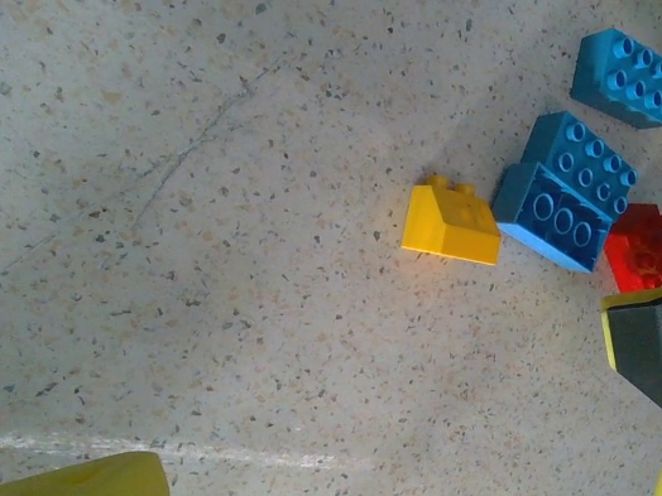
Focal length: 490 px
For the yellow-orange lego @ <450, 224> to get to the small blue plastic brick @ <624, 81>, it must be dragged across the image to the right.
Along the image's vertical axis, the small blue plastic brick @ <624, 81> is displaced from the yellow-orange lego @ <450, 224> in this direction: up.
